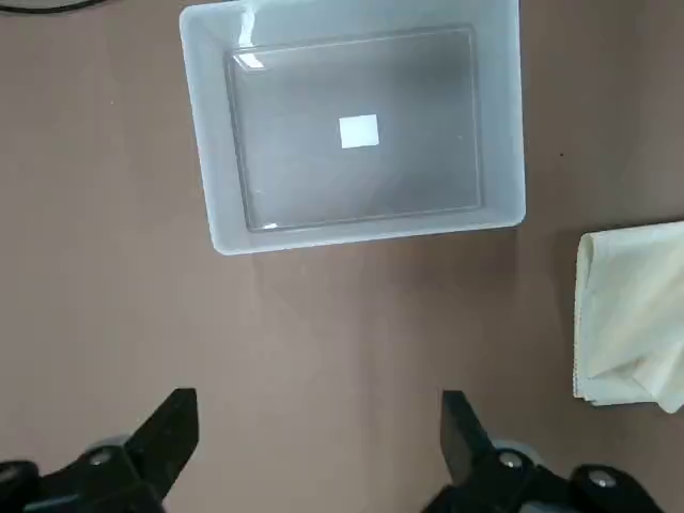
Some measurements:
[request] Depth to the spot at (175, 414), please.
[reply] It's 4.9 inches away.
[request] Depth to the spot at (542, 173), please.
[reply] It's 20.2 inches away.
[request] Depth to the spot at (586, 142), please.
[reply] It's 19.9 inches away.
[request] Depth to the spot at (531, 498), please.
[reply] It's 3.4 inches away.
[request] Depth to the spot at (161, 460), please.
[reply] It's 4.5 inches away.
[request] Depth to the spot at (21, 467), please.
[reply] It's 3.6 inches away.
